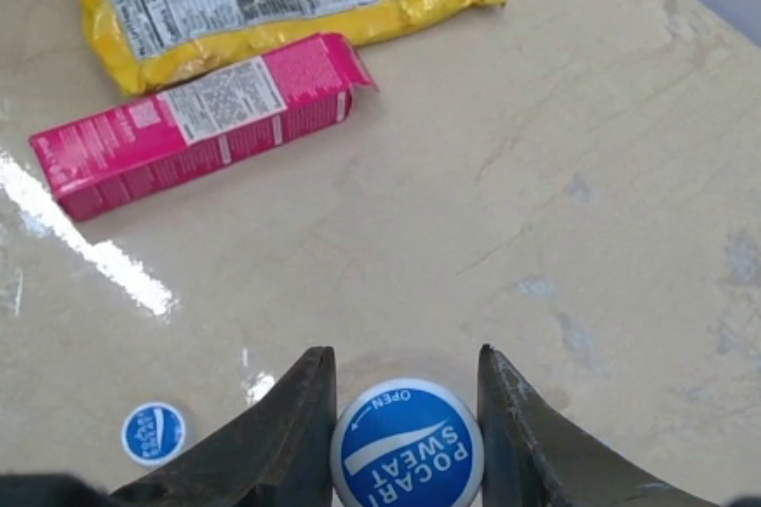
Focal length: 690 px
Input: In a photo editor, should I drag the pink packet at pixel (124, 154) left or right to bring it horizontally closer to the blue bottle cap at pixel (406, 445)?
Output: Right
Input: A laser rangefinder at the camera fires one pulse that strikes both the pink packet at pixel (124, 154) and the blue bottle cap at pixel (406, 445). Does the reflection off the pink packet at pixel (124, 154) come back later?
Output: Yes
Input: Which side of the pink packet at pixel (124, 154) would I tap, right or left as seen in the image, to move it farther from the blue bottle cap at pixel (406, 445)?
Output: Right
